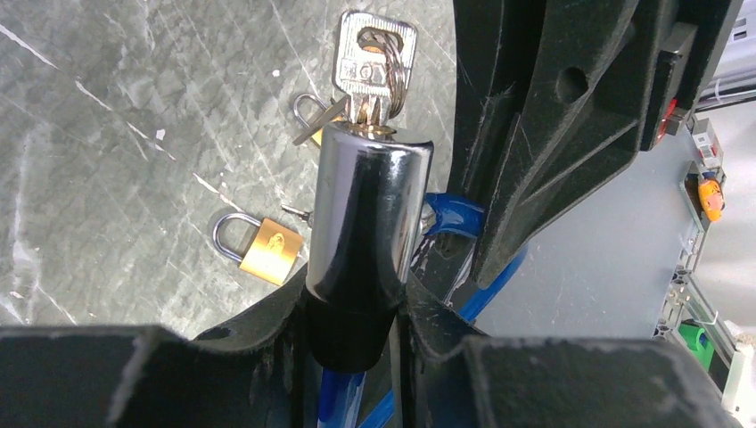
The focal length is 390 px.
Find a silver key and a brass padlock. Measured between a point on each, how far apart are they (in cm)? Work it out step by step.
Silver key: pixel (373, 64), depth ~ 8.7 cm
Brass padlock: pixel (303, 97), depth ~ 36.0 cm
Gap across the image ~ 10.3 cm
Depth gap = 36.0 - 8.7 = 27.3 cm
Distance = sqrt(gap across the image**2 + depth gap**2) = sqrt(10.3**2 + 27.3**2) = 29.2 cm
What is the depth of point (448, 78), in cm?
44.9
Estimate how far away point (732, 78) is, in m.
0.629
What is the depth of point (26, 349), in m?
0.033
